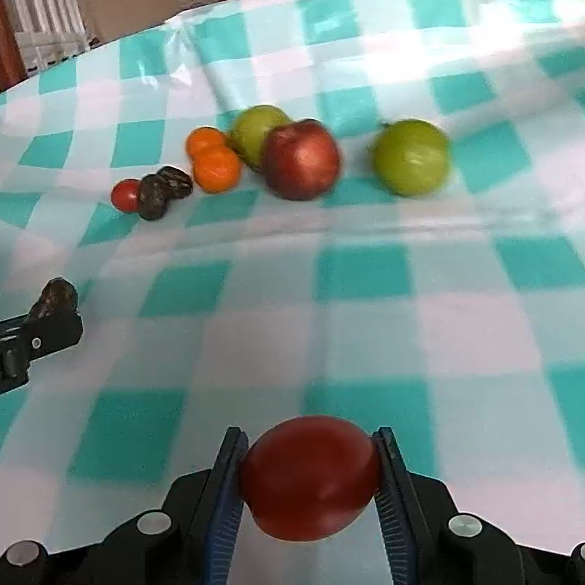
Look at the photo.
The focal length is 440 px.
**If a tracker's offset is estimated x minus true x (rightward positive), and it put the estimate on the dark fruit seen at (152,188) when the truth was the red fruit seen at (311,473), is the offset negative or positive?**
Negative

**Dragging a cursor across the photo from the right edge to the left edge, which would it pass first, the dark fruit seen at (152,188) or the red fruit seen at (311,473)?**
The red fruit

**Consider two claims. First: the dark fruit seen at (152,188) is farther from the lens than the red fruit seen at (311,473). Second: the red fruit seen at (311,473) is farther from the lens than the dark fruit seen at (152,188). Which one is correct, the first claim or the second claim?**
The first claim

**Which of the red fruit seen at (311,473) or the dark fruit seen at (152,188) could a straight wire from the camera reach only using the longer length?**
The dark fruit

